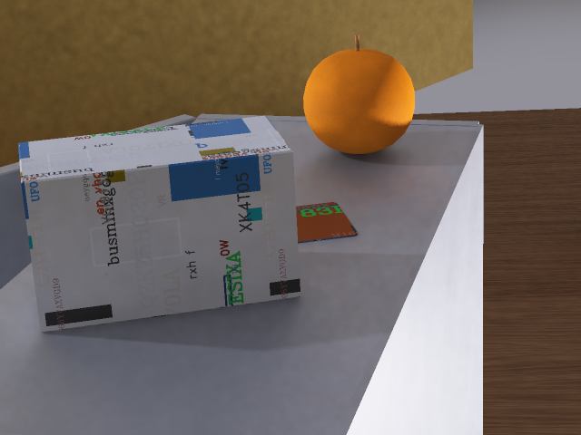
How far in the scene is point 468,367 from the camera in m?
0.85

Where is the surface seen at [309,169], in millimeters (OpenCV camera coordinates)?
(12, -29, 796)

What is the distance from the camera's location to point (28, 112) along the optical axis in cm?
412.8

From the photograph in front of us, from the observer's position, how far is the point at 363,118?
30.88 inches

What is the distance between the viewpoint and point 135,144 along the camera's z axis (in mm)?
612

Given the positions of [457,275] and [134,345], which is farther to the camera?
[457,275]

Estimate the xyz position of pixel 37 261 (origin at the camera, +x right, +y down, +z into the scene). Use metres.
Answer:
(-0.114, 0.020, 0.582)

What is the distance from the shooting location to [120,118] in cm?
443.6

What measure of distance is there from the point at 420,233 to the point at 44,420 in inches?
9.83

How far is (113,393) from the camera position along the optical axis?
536 mm

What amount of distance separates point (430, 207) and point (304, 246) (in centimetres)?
8.6

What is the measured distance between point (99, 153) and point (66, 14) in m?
3.68

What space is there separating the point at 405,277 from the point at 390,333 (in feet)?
0.20

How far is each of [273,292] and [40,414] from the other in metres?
0.14

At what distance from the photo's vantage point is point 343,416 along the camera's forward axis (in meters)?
0.51

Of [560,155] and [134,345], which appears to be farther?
[560,155]

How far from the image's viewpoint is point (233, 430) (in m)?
0.50

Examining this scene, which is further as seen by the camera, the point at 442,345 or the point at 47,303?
the point at 442,345

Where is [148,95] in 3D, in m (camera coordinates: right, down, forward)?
(-0.498, -0.428, 4.517)

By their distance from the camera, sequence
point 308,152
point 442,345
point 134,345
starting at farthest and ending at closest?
point 308,152 → point 442,345 → point 134,345

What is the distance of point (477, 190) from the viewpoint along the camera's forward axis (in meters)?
0.85

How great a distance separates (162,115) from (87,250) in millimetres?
4036

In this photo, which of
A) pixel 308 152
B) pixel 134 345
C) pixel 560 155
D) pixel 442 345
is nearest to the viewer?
pixel 134 345
